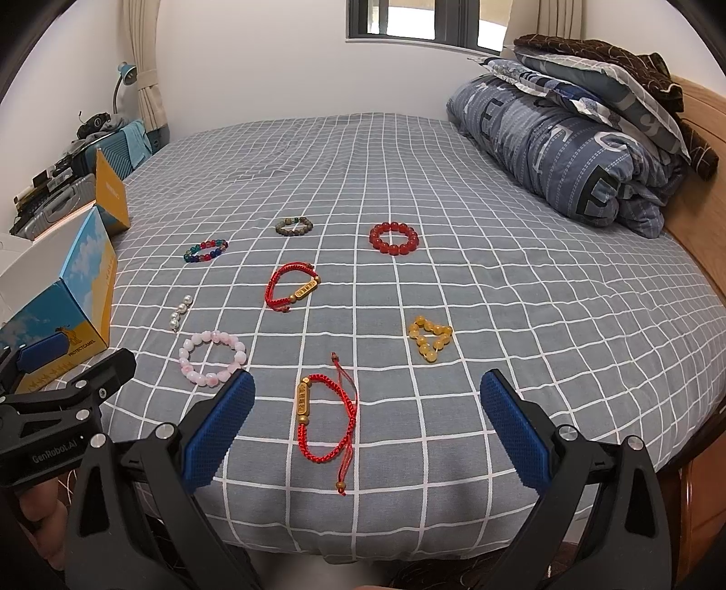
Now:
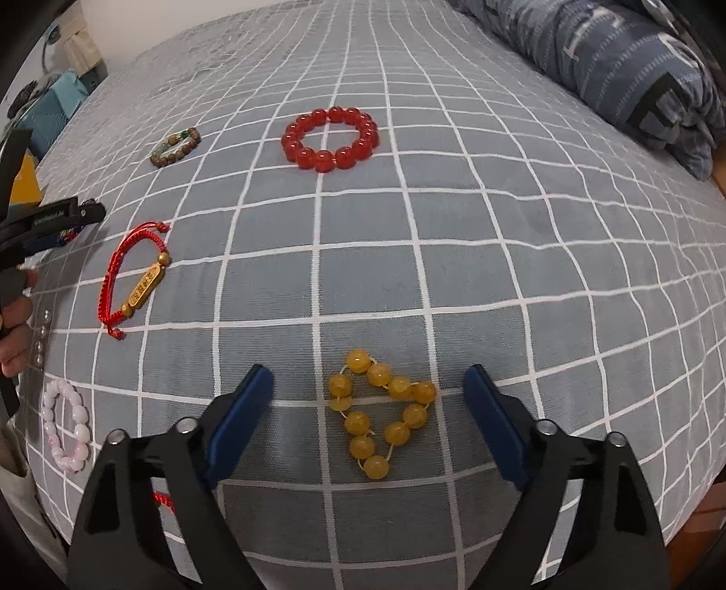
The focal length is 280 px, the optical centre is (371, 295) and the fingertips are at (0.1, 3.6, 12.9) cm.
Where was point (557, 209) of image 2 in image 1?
[507, 271]
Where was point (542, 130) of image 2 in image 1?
[505, 231]
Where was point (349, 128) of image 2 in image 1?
[402, 234]
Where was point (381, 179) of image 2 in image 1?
[422, 259]
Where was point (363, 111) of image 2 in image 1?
[409, 226]
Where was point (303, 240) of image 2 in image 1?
[391, 280]
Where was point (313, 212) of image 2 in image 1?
[394, 270]
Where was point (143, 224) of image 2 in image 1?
[292, 263]
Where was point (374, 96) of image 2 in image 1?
[412, 216]
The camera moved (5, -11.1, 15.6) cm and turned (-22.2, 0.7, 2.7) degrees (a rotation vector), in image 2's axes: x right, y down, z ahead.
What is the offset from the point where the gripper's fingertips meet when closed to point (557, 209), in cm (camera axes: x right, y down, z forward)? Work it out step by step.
Match in image 1: (507, 271)
Lens distortion: too large to triangulate
Depth ~ 14.8 cm
Right of the camera ~ 12.3 cm
Down from the camera ~ -5.6 cm
From the fingertips = (right, down, depth) - fingertips = (12.3, -5.6, 14.8) - (0.1, 3.6, 12.9) = (12.2, -9.2, 1.9) cm
Is that point where the fingertips would close? no
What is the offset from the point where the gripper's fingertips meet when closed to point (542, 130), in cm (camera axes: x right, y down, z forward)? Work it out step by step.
Match in image 1: (505, 231)
Lens distortion: too large to triangulate
Depth ~ 18.8 cm
Right of the camera ~ 15.8 cm
Down from the camera ~ -15.2 cm
From the fingertips = (right, down, depth) - fingertips = (15.8, -15.2, 18.8) - (0.1, 3.6, 12.9) = (15.7, -18.8, 5.9) cm
Is that point where the fingertips would close? no
